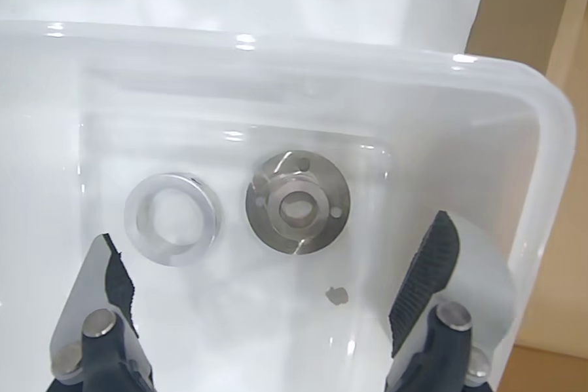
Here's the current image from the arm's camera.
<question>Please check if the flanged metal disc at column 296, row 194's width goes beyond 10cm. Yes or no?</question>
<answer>No.</answer>
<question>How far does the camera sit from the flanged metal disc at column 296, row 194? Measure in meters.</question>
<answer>Roughly 0.183m.</answer>
